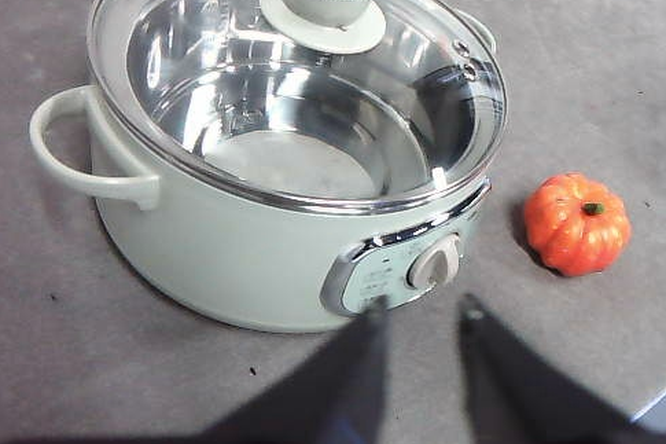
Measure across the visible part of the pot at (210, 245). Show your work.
Physical size ≈ 23.6 cm
Edge pixels: (87, 32), (470, 235)
Apparent size = √((470 − 87)² + (235 − 32)²) = 433 px
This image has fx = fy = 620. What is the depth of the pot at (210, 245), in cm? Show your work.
Depth = focal length × physical size / apparent size = 620 × 23.6 / 433 = 33.8 cm
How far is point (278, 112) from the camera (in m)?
0.49
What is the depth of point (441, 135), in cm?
44.5
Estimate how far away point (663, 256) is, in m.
0.55
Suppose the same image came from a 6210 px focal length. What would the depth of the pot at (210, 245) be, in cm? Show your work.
Depth = focal length × physical size / apparent size = 6210 × 23.6 / 433 = 338.5 cm
